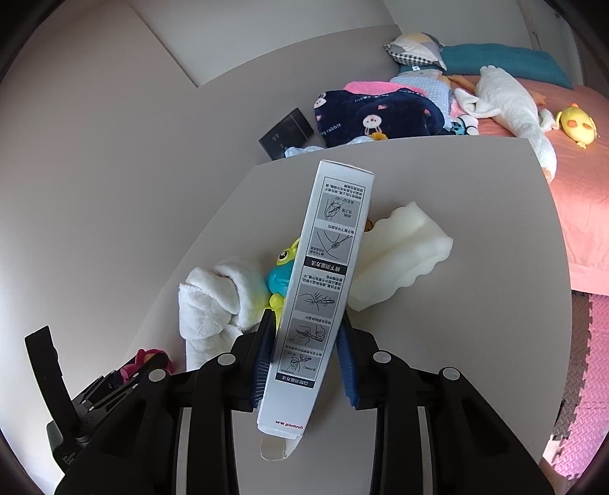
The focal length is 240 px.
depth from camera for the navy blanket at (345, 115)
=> 46.3 centimeters.
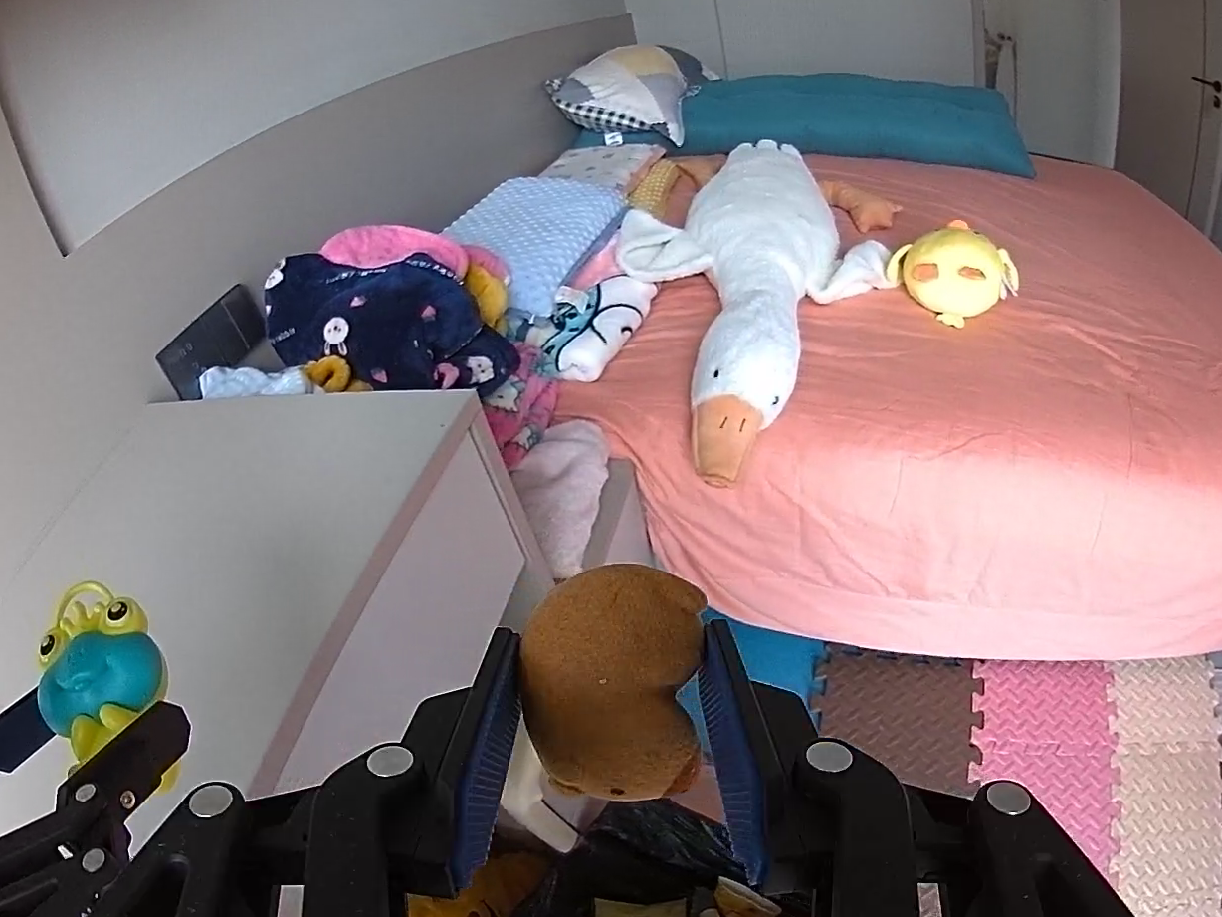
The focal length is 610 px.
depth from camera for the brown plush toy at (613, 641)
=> 10.5 centimeters.
